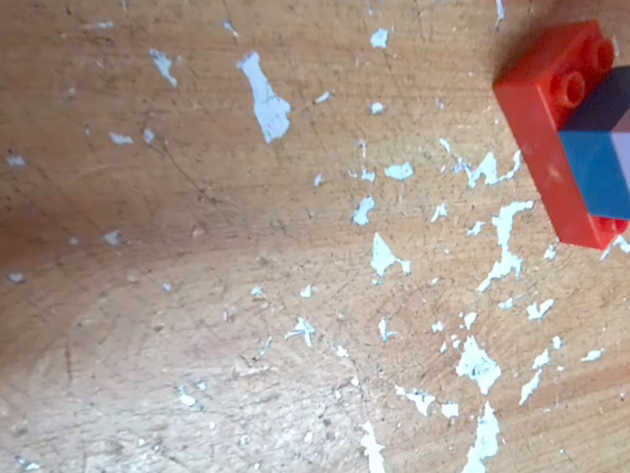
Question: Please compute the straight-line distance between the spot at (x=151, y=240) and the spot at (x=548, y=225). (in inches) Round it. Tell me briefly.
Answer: Approximately 5 inches.

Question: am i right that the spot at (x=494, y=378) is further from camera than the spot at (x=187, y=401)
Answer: yes

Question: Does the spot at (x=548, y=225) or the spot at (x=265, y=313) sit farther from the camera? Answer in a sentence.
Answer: The spot at (x=548, y=225) is deeper.

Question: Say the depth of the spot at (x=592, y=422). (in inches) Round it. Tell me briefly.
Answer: Approximately 10 inches.

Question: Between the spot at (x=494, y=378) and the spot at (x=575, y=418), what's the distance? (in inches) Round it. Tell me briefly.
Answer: Straight line: 2 inches.

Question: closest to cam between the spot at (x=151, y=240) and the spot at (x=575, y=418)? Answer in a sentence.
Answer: The spot at (x=151, y=240) is in front.

